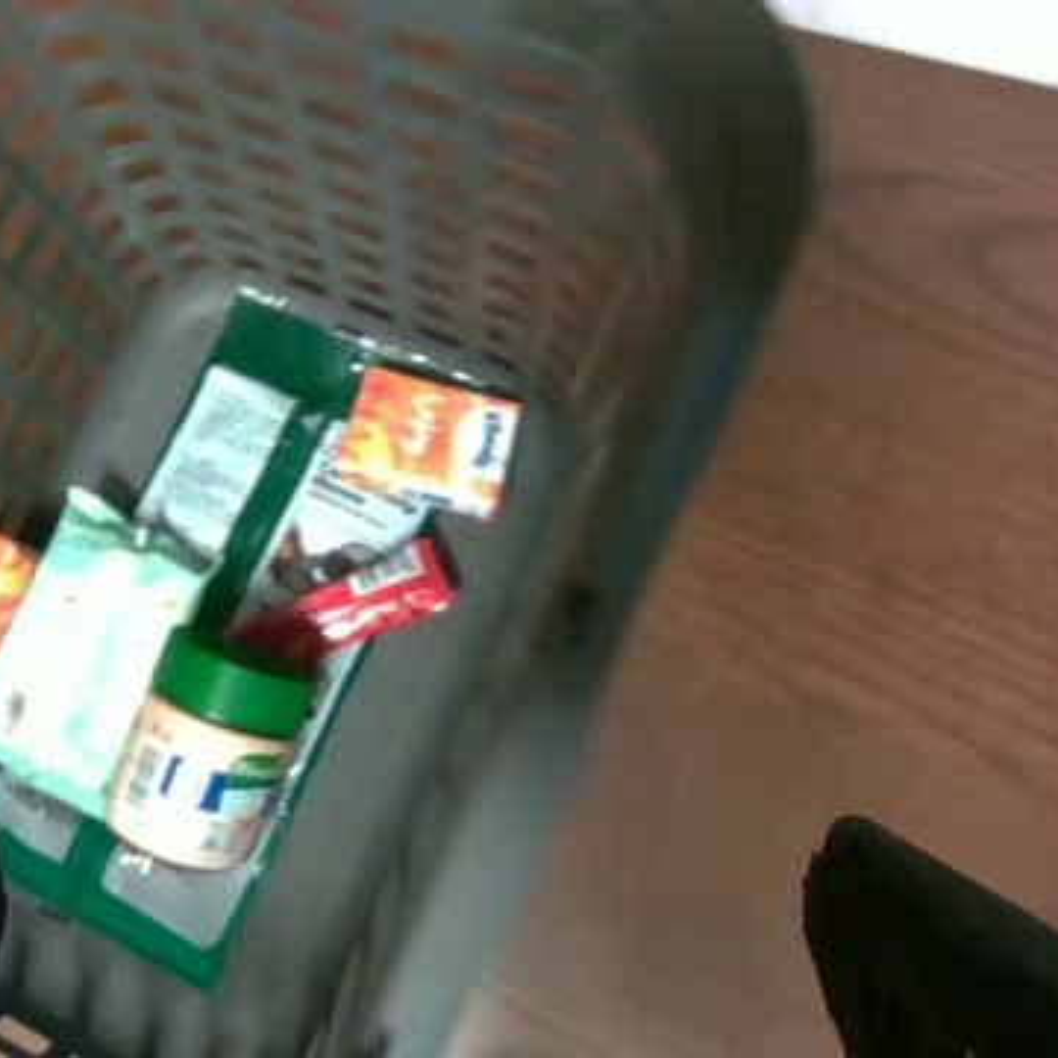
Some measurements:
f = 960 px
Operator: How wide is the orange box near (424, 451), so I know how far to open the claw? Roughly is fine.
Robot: It's about 0.08 metres across.
